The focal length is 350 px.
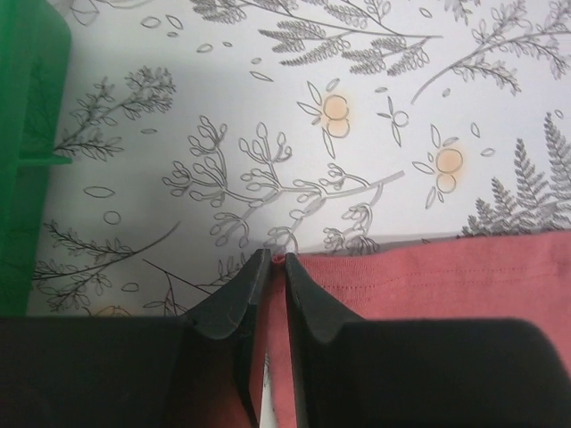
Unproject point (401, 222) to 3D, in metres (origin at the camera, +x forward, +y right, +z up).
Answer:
(0.159, 0.056, -0.002)

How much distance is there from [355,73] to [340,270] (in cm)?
8.4

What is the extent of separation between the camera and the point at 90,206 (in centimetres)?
13.9

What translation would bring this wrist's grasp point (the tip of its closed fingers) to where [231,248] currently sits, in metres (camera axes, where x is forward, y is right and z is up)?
(0.001, -0.019, 0.005)

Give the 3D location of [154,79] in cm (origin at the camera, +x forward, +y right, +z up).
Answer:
(13.5, -4.8, 5.3)

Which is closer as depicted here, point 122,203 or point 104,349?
point 104,349

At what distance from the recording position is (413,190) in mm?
157

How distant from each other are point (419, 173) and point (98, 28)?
142mm

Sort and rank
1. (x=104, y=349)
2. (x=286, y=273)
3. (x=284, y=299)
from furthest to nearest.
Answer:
(x=284, y=299)
(x=286, y=273)
(x=104, y=349)

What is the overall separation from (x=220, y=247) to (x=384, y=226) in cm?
7.4

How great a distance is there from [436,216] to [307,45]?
0.309ft

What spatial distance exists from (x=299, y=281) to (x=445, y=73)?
11.3 centimetres

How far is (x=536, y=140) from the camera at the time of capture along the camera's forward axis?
161 millimetres

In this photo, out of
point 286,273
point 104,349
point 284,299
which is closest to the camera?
point 104,349

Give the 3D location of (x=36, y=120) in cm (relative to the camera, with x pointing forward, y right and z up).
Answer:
(11.6, -8.1, 3.2)

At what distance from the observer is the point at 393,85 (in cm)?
14.7

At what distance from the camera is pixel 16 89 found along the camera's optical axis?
0.078 meters

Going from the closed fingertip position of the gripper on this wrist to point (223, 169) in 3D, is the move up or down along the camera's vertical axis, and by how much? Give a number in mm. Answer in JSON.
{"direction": "up", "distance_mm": 37}

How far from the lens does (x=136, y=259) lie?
145mm

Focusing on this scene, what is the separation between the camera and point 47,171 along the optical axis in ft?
0.440

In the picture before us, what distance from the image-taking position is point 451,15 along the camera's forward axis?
0.478 ft

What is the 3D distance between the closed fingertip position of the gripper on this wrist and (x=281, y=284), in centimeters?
1.2

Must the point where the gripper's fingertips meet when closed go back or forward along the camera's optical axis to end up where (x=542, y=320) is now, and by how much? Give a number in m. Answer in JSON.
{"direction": "forward", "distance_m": 0.026}

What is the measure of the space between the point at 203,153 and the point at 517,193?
0.146 meters

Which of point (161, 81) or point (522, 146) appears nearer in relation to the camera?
point (161, 81)

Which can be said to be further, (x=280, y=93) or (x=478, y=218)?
(x=478, y=218)

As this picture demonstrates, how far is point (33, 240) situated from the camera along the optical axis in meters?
0.135
